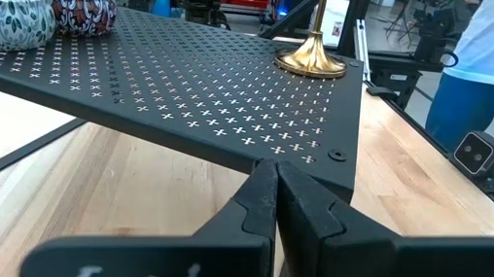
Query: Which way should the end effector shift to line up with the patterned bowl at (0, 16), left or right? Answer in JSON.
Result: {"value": "left"}
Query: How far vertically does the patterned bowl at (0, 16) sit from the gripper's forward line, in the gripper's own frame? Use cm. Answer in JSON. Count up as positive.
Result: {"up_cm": 5.1}
